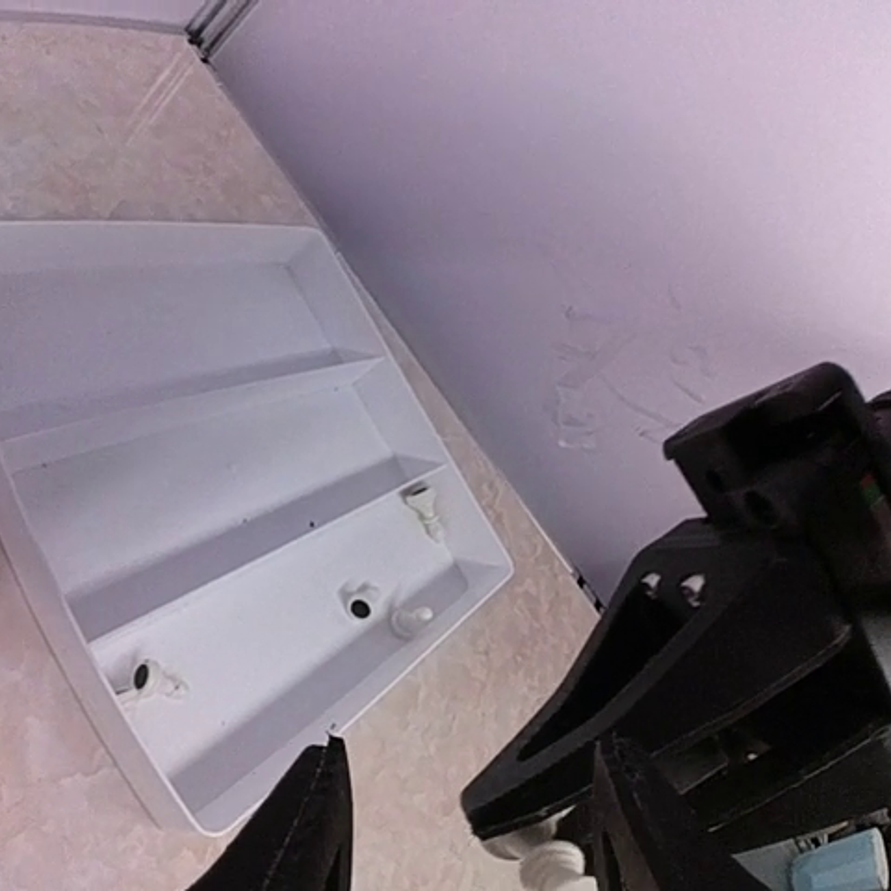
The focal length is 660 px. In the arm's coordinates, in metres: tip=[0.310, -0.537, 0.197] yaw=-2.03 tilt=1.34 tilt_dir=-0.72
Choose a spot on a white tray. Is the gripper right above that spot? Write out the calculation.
White tray: pixel (197, 435)
Where the gripper would land: (95, 832)
Gap right in the picture ≈ -0.005 m (measured parallel to the ground, though from here the point appears right of the landing spot)
Gap up in the picture ≈ 0.194 m
Picture right, in the arm's axes = (cos(yaw), sin(yaw)) = (cos(-2.03), sin(-2.03)) = (-0.443, -0.896)
Picture up, in the arm's axes = (-sin(yaw), cos(yaw)) = (0.896, -0.443)
Move = gap right × picture right + gap up × picture up = -0.005 × (-0.443, -0.896) + 0.194 × (0.896, -0.443) = (0.176, -0.081) m
Target = tip + move = (0.310, -0.537) + (0.176, -0.081) = (0.486, -0.618) m
Length of the move = √(0.176² + (-0.081)²) = 0.194 m
Lined up (within 0.02 m)? 0.194 ≥ 0.02, so no
